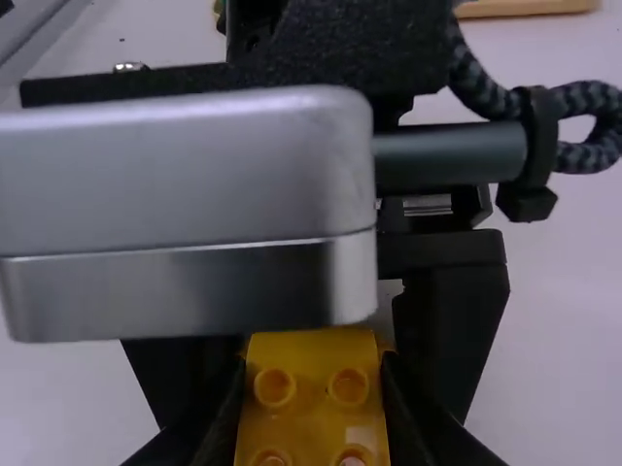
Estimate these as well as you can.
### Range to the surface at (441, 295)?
That's 9.1 cm.

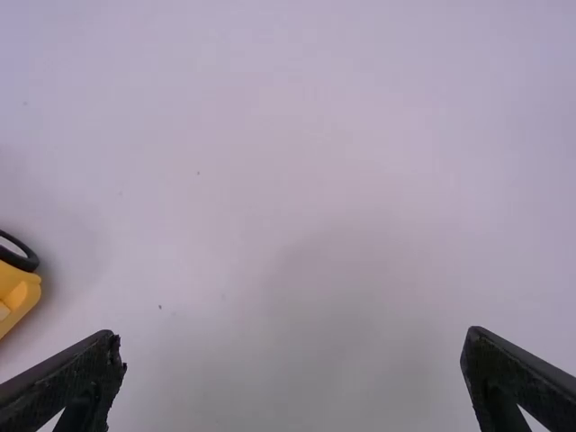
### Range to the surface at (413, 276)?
That's 16.5 cm.

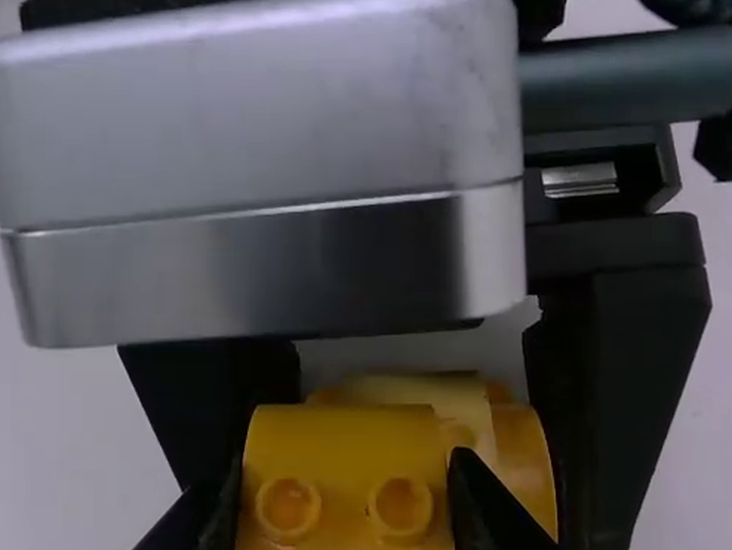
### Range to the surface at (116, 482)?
That's 15.4 cm.

